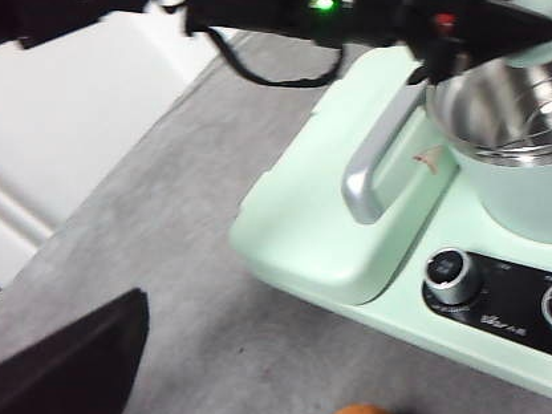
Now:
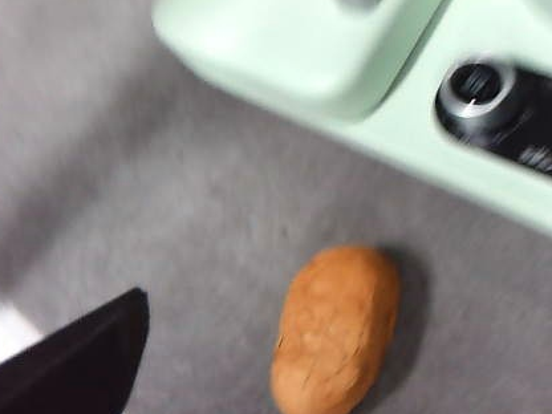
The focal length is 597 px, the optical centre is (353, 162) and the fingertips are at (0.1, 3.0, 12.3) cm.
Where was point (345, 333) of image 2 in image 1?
out of view
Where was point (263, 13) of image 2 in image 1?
[304, 228]
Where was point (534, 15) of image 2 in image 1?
[489, 219]
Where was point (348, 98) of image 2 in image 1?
[359, 283]
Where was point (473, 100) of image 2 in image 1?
[445, 279]
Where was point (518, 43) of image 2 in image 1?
[477, 238]
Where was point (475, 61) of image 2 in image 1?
[446, 249]
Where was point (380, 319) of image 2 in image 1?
out of view
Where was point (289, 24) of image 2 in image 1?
[321, 233]
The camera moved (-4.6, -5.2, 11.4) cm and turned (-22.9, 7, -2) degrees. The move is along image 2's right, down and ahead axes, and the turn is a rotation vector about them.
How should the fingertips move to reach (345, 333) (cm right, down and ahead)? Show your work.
Same point in image 1: out of view, so can't triangulate
Depth ~ 28.4 cm
Right of the camera = (x - centre x) * depth / focal length = (345 - 353) * 28.4 / 597 = -0.4 cm
Down from the camera = (y - centre y) * depth / focal length = (333 - 162) * 28.4 / 597 = 8.1 cm
Offset = (right, down, depth) - fingertips = (-0.4, 8.1, 28.4) - (0.1, 3.0, 12.3) = (-0.5, 5.1, 16.1) cm
Between the fingers? no
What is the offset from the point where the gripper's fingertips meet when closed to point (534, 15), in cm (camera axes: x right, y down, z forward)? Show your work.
Same point in image 1: (489, 219)
Lens distortion: small
Without the rotation = (489, 219) rotated by (22.9, -7, 2) degrees = (419, -21)
Parallax in x = 419 - 534 = -115 px
Pixels from centre = 419 - 353 = 66 px
Depth = (focal length * move right - pixels from centre * move ahead) / parallax = (597 * (-4.6) - 66 * 11.4) / (-115) = (-2746.2 - 752.4) / (-115) = -3498.6 / (-115) = 30.4 cm
Right of the camera = (x - centre x) * depth / focal length = (534 - 353) * 30.4 / 597 = 9.2 cm
Down from the camera = (y - centre y) * depth / focal length = (15 - 162) * 30.4 / 597 = -7.5 cm
Offset = (right, down, depth) - fingertips = (9.2, -7.5, 30.4) - (0.1, 3.0, 12.3) = (9.1, -10.5, 18.1) cm
Between the fingers? no
